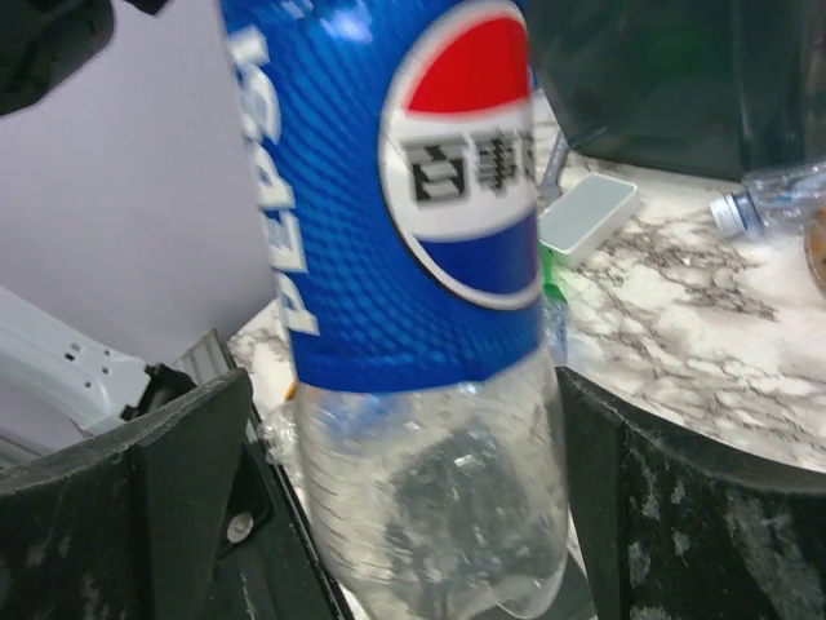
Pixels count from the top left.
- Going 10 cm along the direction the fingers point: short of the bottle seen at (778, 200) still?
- yes
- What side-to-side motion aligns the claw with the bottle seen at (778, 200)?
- 28.3 cm right
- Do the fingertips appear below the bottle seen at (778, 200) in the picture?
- yes
